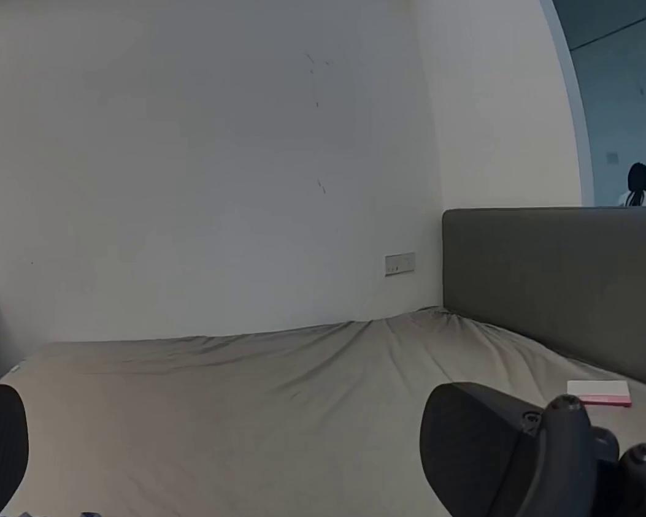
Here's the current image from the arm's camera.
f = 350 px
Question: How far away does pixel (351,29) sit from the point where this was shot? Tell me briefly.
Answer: Close to 1.55 m.

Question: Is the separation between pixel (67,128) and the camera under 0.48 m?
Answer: Nope.

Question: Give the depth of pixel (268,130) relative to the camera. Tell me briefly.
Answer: Roughly 1.46 m from the viewpoint.

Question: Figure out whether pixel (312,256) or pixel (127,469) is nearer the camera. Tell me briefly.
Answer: It looks like pixel (127,469) is nearer.

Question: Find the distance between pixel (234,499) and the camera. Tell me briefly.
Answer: The camera is 0.59 m from pixel (234,499).

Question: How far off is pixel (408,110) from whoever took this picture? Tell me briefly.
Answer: Roughly 1.69 m from the viewpoint.

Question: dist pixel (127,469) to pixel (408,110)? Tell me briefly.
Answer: Approximately 1.86 m.

